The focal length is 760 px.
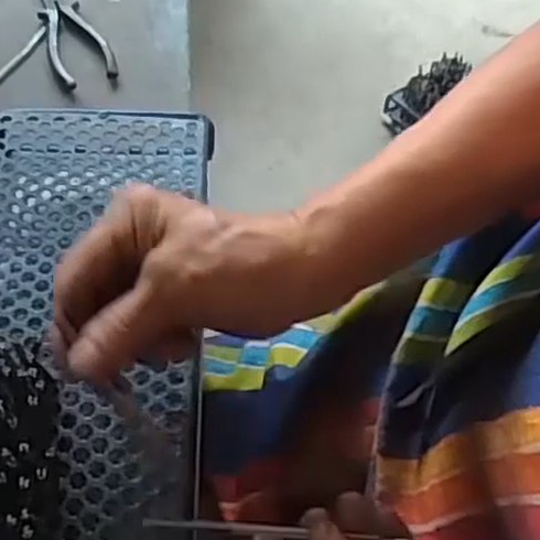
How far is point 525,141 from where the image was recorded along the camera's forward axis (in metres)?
0.358

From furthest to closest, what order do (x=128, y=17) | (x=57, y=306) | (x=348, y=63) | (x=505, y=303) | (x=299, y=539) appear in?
(x=348, y=63) → (x=128, y=17) → (x=505, y=303) → (x=299, y=539) → (x=57, y=306)

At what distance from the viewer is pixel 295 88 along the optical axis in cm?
129.6

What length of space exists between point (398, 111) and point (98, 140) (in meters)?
0.841

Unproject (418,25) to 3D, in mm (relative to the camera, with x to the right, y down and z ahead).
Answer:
(278, -460, 1429)

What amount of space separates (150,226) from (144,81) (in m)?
0.329

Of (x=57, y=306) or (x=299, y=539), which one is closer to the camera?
(x=57, y=306)

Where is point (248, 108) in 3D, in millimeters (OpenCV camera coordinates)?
(-36, -274, 1274)

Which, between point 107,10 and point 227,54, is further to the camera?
point 227,54

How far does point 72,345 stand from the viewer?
0.312 metres

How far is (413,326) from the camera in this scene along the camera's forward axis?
0.444 meters

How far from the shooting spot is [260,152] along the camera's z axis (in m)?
1.268

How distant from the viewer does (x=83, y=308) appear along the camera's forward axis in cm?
32.0

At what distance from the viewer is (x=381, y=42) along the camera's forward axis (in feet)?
4.468

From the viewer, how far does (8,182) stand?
46.1 cm

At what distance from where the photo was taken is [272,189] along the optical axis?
1.226 meters

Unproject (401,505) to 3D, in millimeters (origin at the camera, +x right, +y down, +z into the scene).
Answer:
(69, 124, 429)

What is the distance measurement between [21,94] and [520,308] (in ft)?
1.339

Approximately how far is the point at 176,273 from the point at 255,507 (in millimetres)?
204

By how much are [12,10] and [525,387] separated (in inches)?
20.86

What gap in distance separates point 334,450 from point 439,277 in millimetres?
119

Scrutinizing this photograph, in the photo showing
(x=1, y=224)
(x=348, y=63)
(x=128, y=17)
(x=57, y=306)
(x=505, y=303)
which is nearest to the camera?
(x=57, y=306)
